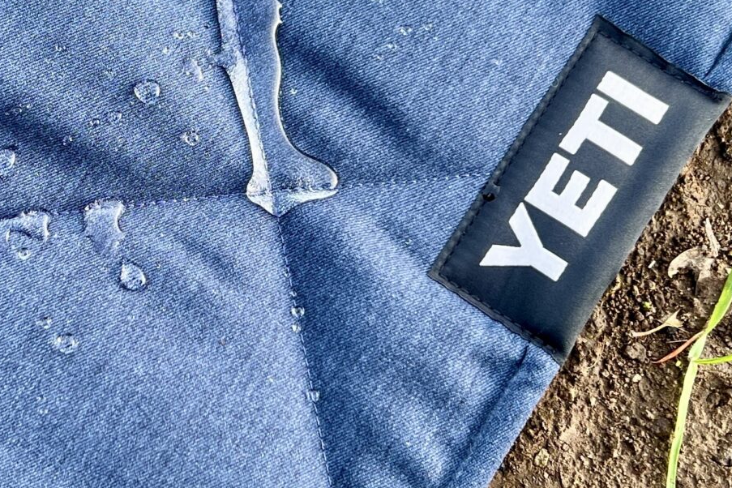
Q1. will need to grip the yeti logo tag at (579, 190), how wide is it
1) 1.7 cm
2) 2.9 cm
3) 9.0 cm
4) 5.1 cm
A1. 2) 2.9 cm

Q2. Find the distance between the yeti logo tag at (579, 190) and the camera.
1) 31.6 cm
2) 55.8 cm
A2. 1) 31.6 cm

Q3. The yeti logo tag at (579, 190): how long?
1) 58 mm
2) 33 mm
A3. 1) 58 mm

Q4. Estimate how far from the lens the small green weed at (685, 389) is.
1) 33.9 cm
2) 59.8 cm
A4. 1) 33.9 cm

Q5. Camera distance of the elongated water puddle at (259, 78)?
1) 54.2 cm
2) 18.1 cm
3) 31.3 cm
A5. 3) 31.3 cm

